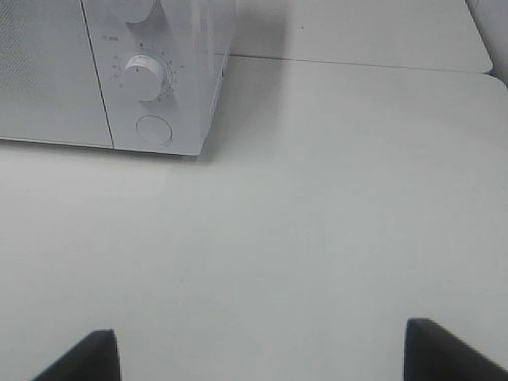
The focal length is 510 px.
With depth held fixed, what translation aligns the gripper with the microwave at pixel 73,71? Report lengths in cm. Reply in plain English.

Shift 15.9 cm to the left and 3.7 cm up.

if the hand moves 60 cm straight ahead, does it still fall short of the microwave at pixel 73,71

Nope.

